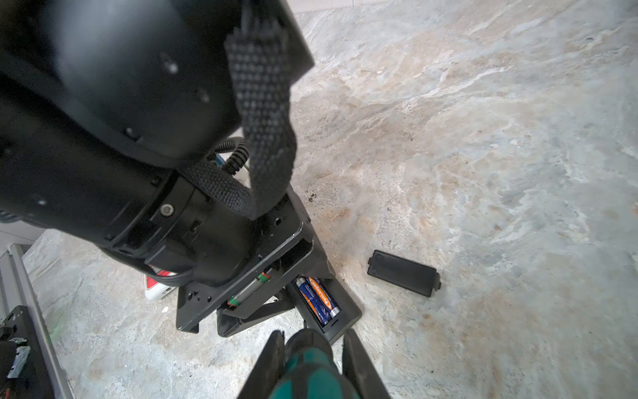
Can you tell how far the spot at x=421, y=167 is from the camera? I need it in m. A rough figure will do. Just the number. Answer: 0.24
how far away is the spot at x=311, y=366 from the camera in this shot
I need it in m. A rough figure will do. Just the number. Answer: 0.07
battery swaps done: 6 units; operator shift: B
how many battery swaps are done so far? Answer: 6 units
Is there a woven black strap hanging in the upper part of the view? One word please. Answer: Yes
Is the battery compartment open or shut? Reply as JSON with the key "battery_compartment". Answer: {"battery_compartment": "open"}
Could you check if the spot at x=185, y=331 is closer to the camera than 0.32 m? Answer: Yes
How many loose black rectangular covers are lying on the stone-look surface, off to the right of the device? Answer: Just one
